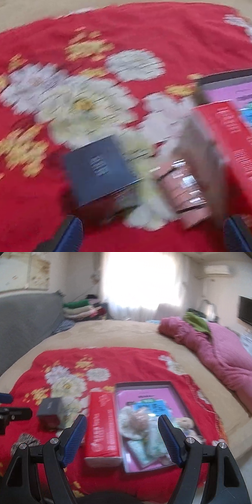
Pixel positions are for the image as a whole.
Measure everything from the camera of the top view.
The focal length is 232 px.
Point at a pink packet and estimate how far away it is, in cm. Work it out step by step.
Pixel: (183, 195)
Edge pixels: (165, 162), (198, 222)
Apparent size = sqrt((198 - 165)^2 + (222 - 162)^2) = 68 px
True size ≈ 9.3 cm
Distance from the camera = focal length * true size / apparent size = 232 * 9.3 / 68 = 31.7 cm
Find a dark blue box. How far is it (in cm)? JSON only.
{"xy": [101, 173], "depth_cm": 25.8}
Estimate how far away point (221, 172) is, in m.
0.25
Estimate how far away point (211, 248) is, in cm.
28.1
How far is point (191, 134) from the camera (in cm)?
28.9
